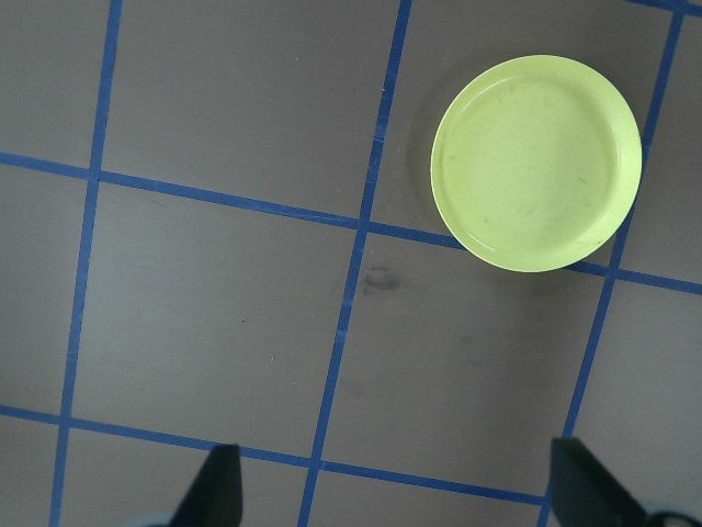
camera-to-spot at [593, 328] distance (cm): 48.3
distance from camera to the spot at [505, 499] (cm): 51.0
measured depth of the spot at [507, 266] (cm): 45.8
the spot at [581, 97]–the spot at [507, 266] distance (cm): 15.9
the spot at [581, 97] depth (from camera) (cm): 43.9
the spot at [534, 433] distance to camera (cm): 49.9
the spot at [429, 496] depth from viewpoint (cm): 50.8
